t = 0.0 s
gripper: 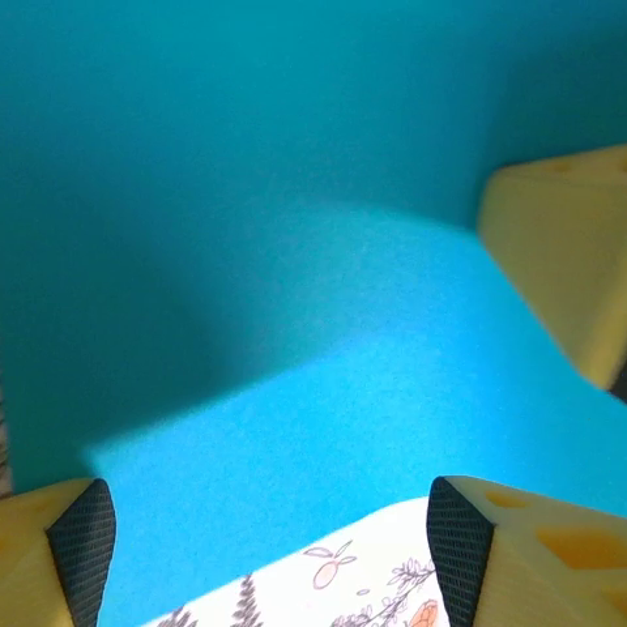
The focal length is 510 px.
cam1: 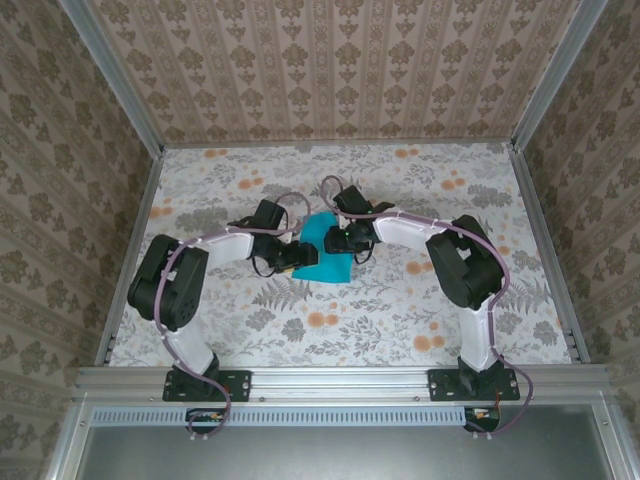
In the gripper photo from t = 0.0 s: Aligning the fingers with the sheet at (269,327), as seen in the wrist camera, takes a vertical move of 22 millimetres up.
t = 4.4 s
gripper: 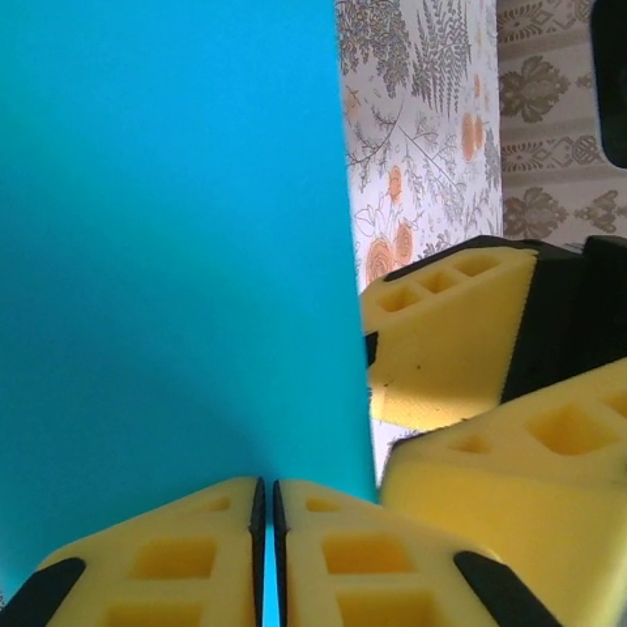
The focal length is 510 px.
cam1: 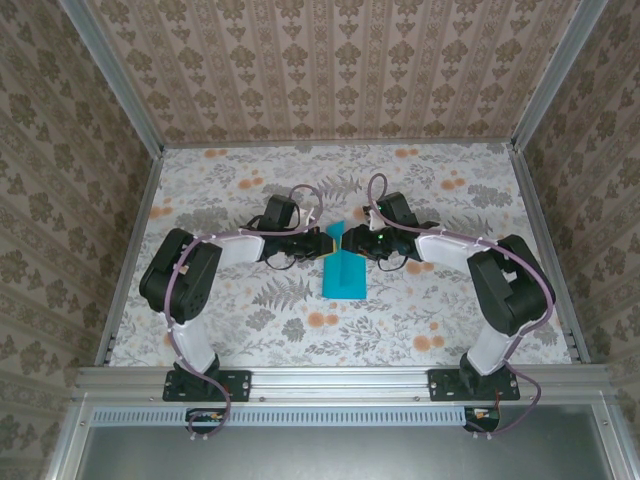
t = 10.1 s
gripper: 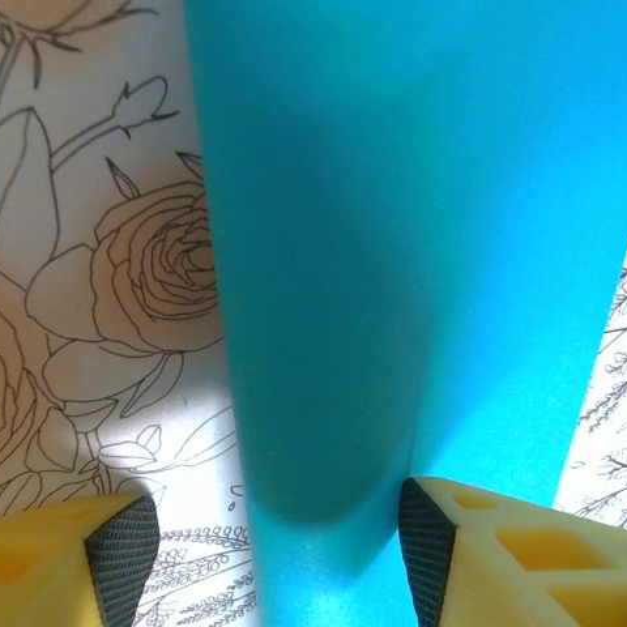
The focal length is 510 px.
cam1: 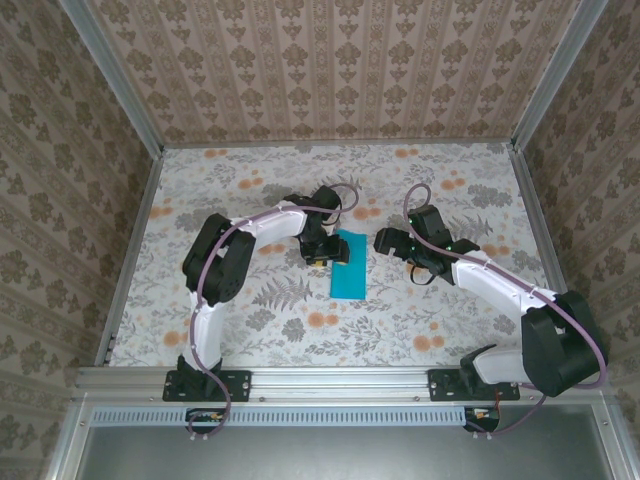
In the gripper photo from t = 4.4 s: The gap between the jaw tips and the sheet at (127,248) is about 52 millimetres.
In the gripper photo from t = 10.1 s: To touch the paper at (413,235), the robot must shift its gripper 22 millimetres to the right, 48 millimetres up and 9 millimetres forward.
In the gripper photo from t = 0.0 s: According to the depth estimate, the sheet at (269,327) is 109 millimetres from the camera.
